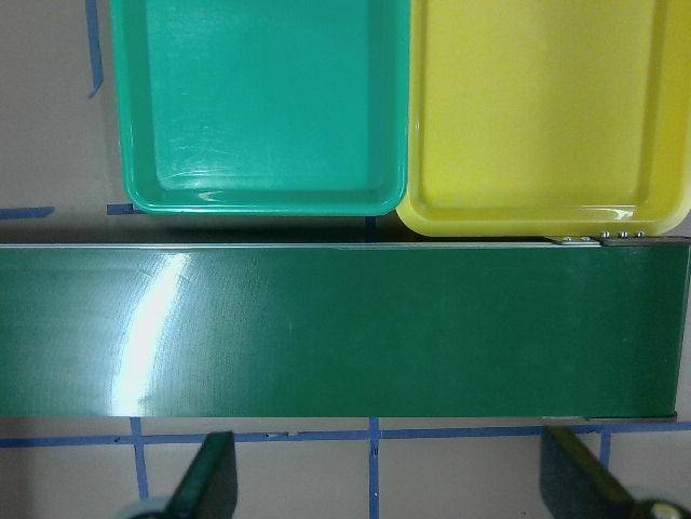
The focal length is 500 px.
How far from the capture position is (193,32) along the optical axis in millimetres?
440

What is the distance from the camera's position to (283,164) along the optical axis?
46.0cm

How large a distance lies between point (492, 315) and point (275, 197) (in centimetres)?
21.6

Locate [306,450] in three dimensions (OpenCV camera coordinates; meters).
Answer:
(-0.043, 0.197, 0.520)

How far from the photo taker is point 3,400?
1.438 ft

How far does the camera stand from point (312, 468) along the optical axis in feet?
1.720

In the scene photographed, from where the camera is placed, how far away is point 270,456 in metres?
0.522

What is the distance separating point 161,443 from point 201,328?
0.178 m

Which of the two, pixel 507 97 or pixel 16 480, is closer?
pixel 507 97

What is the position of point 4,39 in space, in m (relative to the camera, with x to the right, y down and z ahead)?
(-0.307, -0.197, 0.445)

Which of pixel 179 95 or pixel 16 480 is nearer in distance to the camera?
pixel 179 95

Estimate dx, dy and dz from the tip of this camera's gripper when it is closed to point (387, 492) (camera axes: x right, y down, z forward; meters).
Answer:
(0.030, 0.187, 0.368)

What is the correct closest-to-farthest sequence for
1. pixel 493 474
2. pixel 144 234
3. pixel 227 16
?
pixel 227 16, pixel 144 234, pixel 493 474

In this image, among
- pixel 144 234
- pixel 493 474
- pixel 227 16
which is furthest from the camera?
pixel 493 474

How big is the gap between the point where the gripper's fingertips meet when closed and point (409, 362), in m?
0.271

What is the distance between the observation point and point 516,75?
0.446m

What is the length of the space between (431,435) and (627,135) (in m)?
0.342

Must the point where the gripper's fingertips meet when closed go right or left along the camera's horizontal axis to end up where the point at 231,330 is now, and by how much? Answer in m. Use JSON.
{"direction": "left", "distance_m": 0.110}

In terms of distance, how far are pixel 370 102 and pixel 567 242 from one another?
0.206m

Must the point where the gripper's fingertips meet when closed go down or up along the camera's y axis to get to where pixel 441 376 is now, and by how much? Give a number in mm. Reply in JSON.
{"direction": "down", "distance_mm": 42}

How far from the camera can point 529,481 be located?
0.524 m

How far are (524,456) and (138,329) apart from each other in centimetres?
39.9

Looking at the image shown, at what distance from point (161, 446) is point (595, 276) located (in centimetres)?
44.9

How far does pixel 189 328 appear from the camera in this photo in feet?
1.395

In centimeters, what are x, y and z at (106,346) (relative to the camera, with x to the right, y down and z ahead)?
(-20.6, 7.4, 42.9)

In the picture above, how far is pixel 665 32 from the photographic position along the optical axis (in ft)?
1.419
